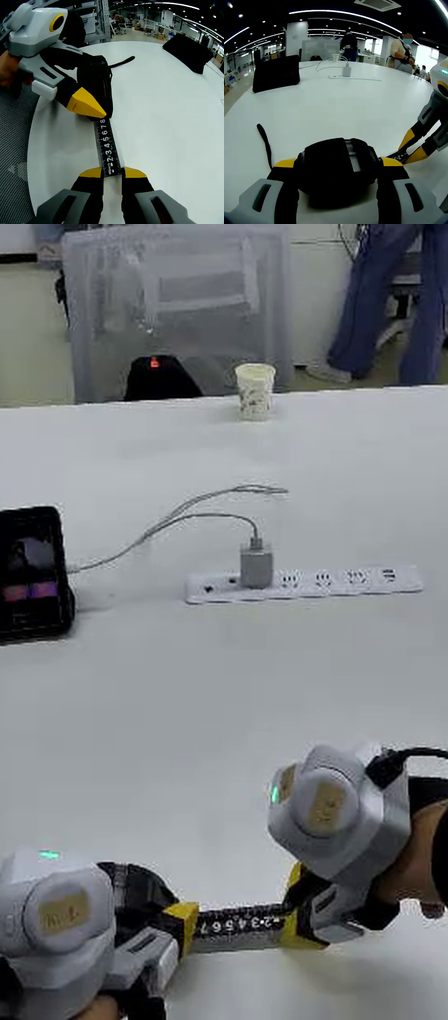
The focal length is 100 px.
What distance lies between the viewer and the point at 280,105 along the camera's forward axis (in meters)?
0.268

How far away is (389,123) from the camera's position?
232mm

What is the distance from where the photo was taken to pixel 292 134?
0.191m

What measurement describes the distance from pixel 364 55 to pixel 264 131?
3517 mm

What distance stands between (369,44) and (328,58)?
615.6cm

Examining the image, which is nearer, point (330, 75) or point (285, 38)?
point (330, 75)

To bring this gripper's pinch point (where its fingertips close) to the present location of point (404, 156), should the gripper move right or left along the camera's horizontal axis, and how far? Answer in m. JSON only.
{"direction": "right", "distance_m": 0.110}

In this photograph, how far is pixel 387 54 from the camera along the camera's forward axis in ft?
15.664

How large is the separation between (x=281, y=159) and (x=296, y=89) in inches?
11.26

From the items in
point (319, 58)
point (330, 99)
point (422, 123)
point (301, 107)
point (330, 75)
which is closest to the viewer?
point (422, 123)

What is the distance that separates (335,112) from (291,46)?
5.180m

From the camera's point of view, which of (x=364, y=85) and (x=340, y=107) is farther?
(x=364, y=85)

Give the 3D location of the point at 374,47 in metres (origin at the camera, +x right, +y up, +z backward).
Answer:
(2.502, 4.295, -5.142)

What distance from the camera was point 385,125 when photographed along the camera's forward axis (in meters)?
0.223

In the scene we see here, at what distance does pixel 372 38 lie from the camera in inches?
196.49

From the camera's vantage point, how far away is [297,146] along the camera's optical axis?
16.9 centimetres

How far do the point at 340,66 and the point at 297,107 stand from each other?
60.4cm

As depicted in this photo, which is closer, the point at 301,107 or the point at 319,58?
the point at 301,107

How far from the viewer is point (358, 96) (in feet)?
1.100

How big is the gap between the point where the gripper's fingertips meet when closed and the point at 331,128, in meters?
0.103

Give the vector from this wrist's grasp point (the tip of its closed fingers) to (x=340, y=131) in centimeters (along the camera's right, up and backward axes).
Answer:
(-0.1, 1.9, -9.1)

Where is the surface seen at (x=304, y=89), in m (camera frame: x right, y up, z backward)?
(-0.120, 0.084, -0.356)

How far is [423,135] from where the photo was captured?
12.0cm

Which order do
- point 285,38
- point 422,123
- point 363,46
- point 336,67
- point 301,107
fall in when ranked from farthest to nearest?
point 363,46 > point 285,38 > point 336,67 > point 301,107 > point 422,123

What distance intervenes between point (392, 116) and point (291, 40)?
5.298 meters

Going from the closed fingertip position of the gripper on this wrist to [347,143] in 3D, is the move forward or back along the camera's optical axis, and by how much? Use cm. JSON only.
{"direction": "back", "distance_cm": 3.3}

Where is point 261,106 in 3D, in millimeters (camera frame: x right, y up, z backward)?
(-251, 21, -264)
